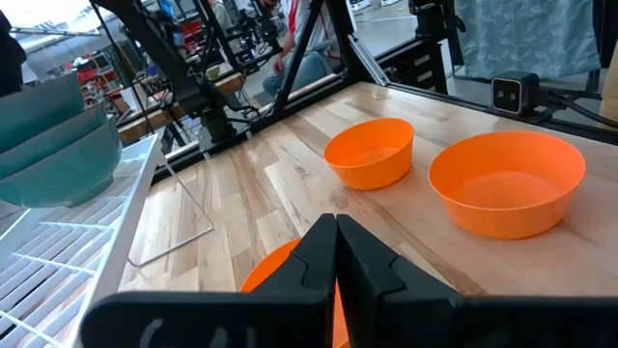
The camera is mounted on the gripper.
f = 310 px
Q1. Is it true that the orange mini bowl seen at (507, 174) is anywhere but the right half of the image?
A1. no

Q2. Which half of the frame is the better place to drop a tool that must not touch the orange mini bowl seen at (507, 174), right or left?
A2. left

